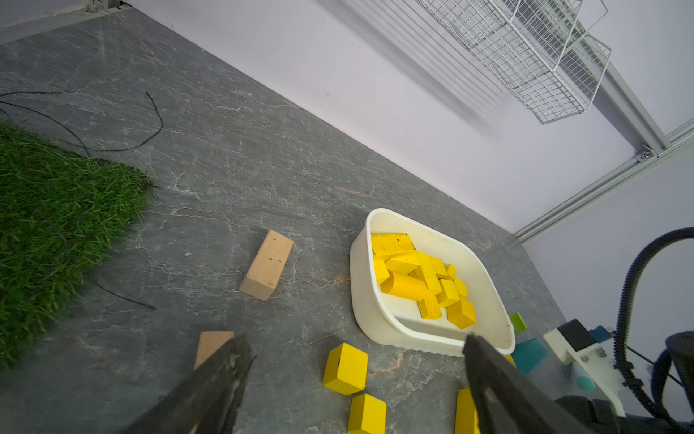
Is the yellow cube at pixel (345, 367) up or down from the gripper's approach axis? down
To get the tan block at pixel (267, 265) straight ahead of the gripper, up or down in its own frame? down
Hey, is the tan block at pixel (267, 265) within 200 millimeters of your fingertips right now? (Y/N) Y.
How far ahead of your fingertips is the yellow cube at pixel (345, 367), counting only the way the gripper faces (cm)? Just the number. 7.7
